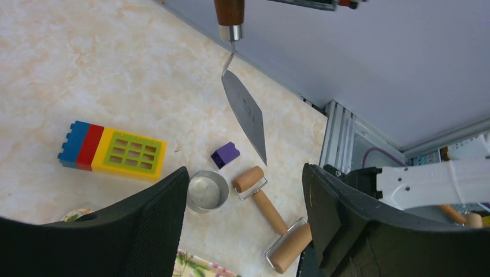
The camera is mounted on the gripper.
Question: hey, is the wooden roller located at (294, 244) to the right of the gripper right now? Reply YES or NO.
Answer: YES

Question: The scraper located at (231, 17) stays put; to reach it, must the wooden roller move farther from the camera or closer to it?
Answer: closer

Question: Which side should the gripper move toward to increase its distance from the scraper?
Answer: right

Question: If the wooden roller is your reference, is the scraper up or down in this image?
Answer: up

